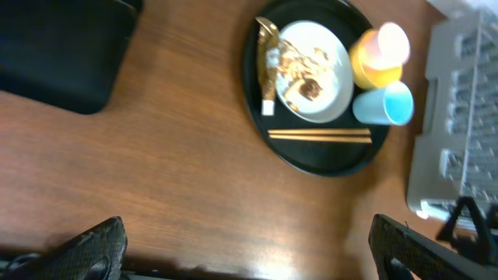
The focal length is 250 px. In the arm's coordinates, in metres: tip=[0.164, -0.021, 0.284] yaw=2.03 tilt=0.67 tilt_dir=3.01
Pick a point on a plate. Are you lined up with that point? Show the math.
Plate: pixel (322, 159)
Going straight down, the gripper lands at: (166, 178)
Error right in the image ≈ 0.284 m
Error up in the image ≈ 0.030 m
Image right, in the arm's axes = (cos(yaw), sin(yaw)) = (cos(2.03), sin(2.03)) = (-0.443, 0.896)
Image up, in the arm's axes = (-sin(yaw), cos(yaw)) = (-0.896, -0.443)
Move = error right × image right + error up × image up = 0.284 × (-0.443, 0.896) + 0.030 × (-0.896, -0.443) = (-0.153, 0.241) m
Target = tip + move = (0.164, -0.021) + (-0.153, 0.241) = (0.011, 0.220) m
Distance to move = √((-0.153)² + 0.241²) = 0.285 m
Lined up (within 0.02 m)? 0.285 ≥ 0.02, so no
